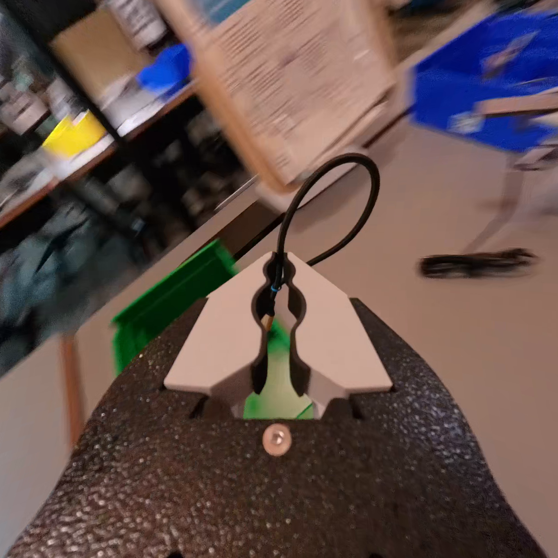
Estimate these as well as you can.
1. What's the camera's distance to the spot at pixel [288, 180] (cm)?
40.1 centimeters
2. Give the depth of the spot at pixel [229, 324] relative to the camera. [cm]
8.4 centimeters
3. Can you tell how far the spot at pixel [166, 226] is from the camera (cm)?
191.1 centimeters
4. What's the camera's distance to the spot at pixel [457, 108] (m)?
0.441 meters
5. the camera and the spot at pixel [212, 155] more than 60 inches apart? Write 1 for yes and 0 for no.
1
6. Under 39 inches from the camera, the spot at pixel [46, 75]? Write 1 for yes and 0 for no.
0
